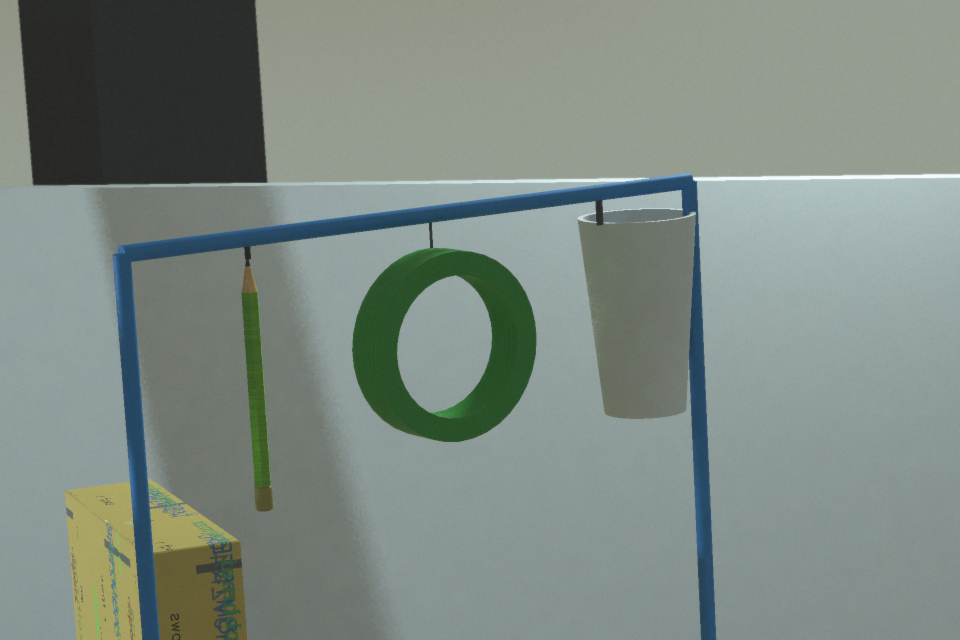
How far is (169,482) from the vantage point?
2162mm

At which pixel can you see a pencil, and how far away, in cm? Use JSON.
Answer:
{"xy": [256, 392], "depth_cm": 136.4}

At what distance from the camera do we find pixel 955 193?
1.880 metres

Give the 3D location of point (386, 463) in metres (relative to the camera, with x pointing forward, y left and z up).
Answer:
(2.085, 0.073, -0.112)

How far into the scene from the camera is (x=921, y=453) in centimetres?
192.1

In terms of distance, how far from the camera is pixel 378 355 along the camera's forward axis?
1377mm

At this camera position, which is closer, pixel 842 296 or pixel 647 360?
pixel 647 360

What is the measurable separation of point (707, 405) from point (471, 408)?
1.900 feet

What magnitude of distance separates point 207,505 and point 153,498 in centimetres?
56.0

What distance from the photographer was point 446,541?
6.811 feet

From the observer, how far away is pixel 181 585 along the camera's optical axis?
146.6cm

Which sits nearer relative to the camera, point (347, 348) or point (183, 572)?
point (183, 572)

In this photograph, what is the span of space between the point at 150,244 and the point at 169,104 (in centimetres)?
332.8

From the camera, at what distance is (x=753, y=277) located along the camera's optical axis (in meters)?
1.946

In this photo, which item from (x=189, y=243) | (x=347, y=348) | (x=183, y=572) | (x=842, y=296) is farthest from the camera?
(x=347, y=348)

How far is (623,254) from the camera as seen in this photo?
4.836 feet

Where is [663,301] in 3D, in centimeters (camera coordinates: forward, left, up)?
(148.1, -10.2, 1.0)

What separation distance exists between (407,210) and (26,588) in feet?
3.075
